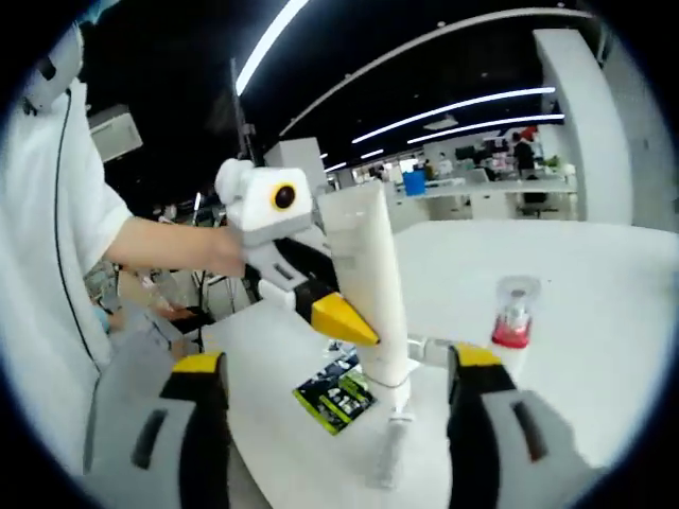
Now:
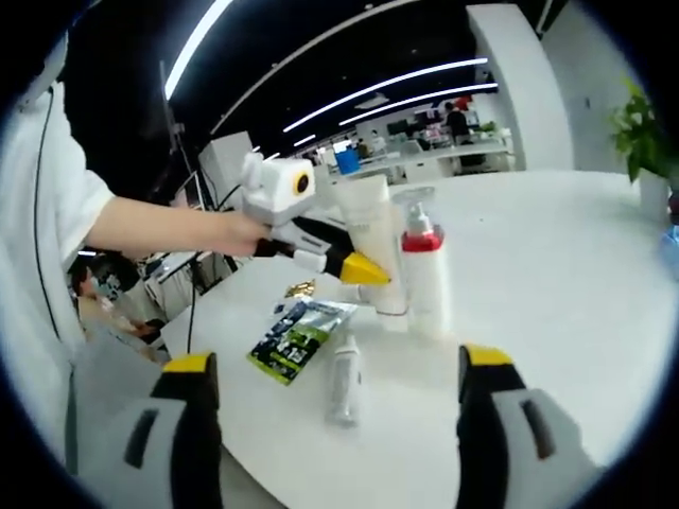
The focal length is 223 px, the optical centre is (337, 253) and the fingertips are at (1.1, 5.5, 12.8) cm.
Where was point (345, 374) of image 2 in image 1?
[398, 444]
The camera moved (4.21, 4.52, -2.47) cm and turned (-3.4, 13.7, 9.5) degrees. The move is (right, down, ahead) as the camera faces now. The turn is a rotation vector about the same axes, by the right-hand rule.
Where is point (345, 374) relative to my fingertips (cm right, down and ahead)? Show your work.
In image 1: (398, 444)
Lens distortion: too large to triangulate
Depth by eye ≈ 19.7 cm
Right of the camera ≈ 0.8 cm
Down from the camera ≈ 12.0 cm
Offset = (right, down, depth) − fingertips = (0.8, 12.0, 19.7) − (1.1, 5.5, 12.8) = (-0.3, 6.5, 6.9) cm
Is that point where the fingertips would close? no
